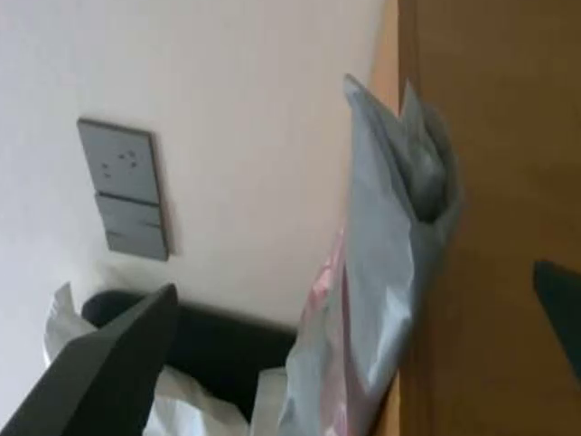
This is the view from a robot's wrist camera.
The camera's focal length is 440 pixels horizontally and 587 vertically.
Out of the spot at (267, 316) and the spot at (40, 155), closest to the camera is the spot at (40, 155).
Of the two, the spot at (134, 414) and the spot at (261, 7), the one nearest the camera is the spot at (134, 414).
The spot at (43, 431) sits 7.7 centimeters from the camera.
The distance between the camera and the spot at (130, 28) comes out to 46.5 centimeters.
The scene depth at the spot at (118, 61) is 48.9 centimeters.
The straight-line distance between the spot at (40, 155) and the spot at (130, 28) is 21.2 centimeters.
